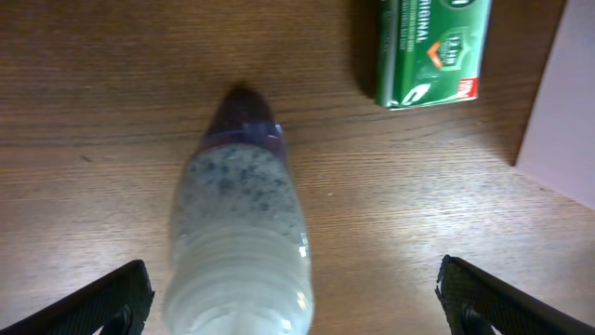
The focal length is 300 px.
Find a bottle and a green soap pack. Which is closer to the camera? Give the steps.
Bottle: pixel (238, 293), depth ≈ 7.4 cm
Green soap pack: pixel (432, 29), depth ≈ 15.1 cm
Compare the depths: 7.4 < 15.1
Closer to the camera: bottle
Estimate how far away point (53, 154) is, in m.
0.180
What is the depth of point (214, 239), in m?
0.083
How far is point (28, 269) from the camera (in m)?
0.208
